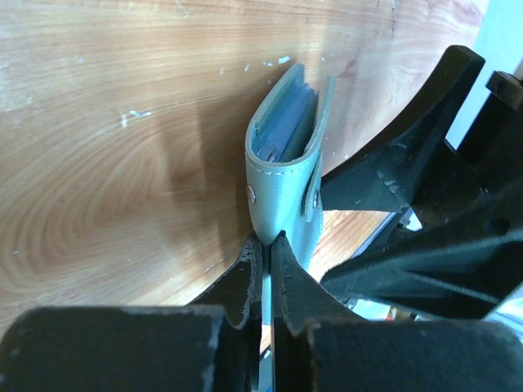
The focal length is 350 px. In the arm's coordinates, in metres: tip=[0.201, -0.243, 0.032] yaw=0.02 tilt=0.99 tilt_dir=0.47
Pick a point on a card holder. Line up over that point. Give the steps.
Card holder: pixel (285, 204)
Where the gripper would land: (219, 219)
Offset right in the picture ≈ -0.003 m
Offset up in the picture ≈ 0.023 m
Picture right, in the arm's axes = (cos(yaw), sin(yaw)) = (cos(0.02), sin(0.02)) = (1.000, 0.020)
Picture up, in the arm's axes = (-sin(yaw), cos(yaw)) = (-0.020, 1.000)
Move = offset right × picture right + offset up × picture up = -0.003 × (1.000, 0.020) + 0.023 × (-0.020, 1.000) = (-0.003, 0.023) m
New position = tip + move = (0.201, -0.243) + (-0.003, 0.023) = (0.198, -0.220) m
Length of the move = √((-0.003)² + 0.023²) = 0.023 m
Already lined up (within 0.02 m)? 0.023 ≥ 0.02, so no
